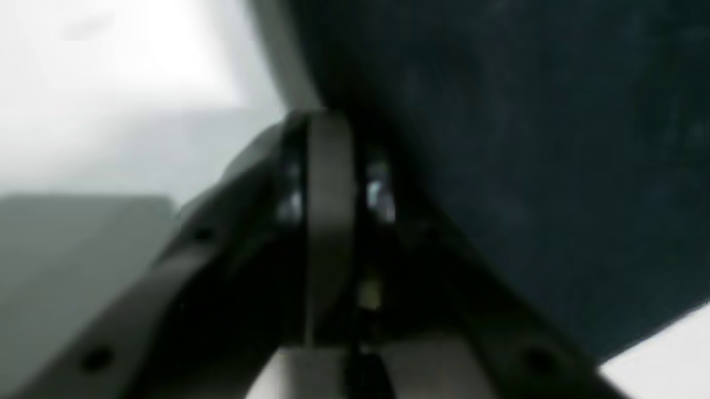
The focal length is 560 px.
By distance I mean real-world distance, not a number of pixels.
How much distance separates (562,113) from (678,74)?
4.2 cm

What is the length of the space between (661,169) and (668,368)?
0.204ft

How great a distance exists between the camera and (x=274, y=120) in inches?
4.42

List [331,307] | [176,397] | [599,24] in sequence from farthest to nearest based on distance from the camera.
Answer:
[599,24] → [331,307] → [176,397]

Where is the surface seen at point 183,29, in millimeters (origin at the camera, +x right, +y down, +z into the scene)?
(-33, -33, 103)

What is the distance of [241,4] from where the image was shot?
10.5 cm

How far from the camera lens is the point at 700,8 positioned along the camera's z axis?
5.76 inches

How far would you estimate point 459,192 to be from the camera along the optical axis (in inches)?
4.76

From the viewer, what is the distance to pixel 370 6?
11.1 centimetres

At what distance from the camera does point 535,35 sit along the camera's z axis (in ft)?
0.419

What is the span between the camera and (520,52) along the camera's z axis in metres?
0.125

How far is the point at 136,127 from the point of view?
0.105 m

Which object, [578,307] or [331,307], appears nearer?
[331,307]

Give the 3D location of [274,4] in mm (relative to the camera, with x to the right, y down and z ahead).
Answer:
(-16, -38, 106)

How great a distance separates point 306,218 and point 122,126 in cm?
4.1

